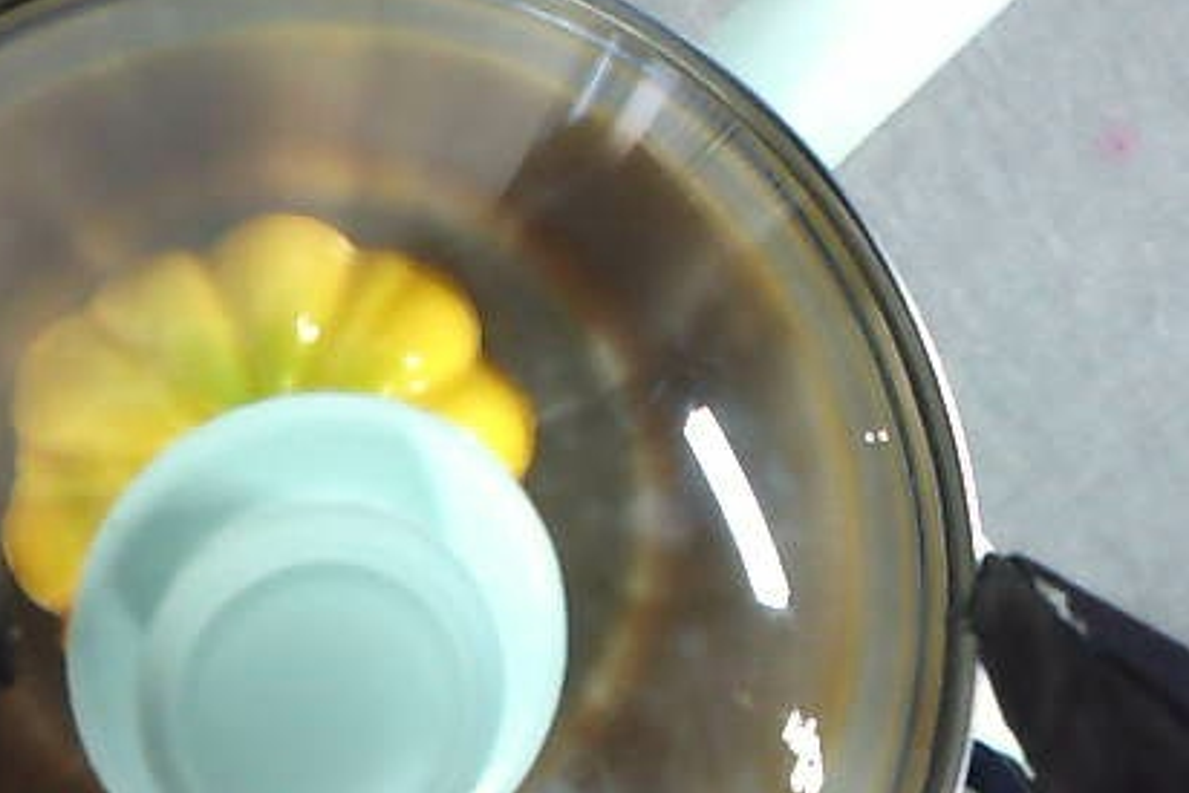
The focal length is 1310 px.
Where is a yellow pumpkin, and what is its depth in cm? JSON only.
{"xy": [272, 333], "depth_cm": 15.0}
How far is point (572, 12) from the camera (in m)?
0.152
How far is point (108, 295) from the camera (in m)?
0.148
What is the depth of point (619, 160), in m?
0.154
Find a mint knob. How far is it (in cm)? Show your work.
Pixel: (316, 635)
Edges: (92, 769), (537, 518)
Size in the image = sqrt((537 - 92)**2 + (769 - 518)**2) = 511 px
Physical size ~ 4.5 cm
Distance = focal length * physical size / size in the image = 1310 * 4.5 / 511 = 11.5 cm
